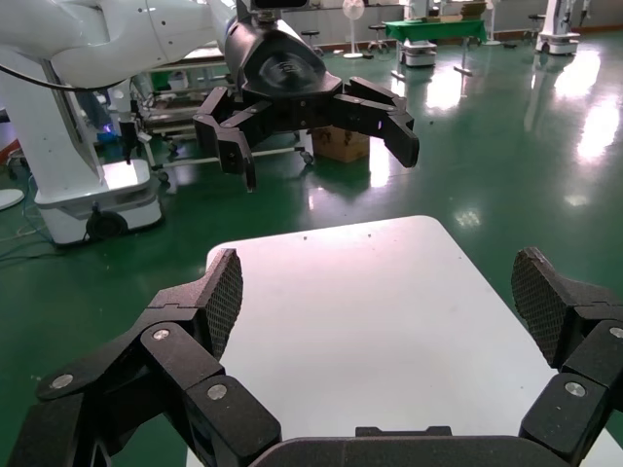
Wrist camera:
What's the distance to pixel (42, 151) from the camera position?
About 1.97 metres
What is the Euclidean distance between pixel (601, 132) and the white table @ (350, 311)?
About 2.97 metres
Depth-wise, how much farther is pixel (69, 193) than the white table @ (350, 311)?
About 1.30 metres
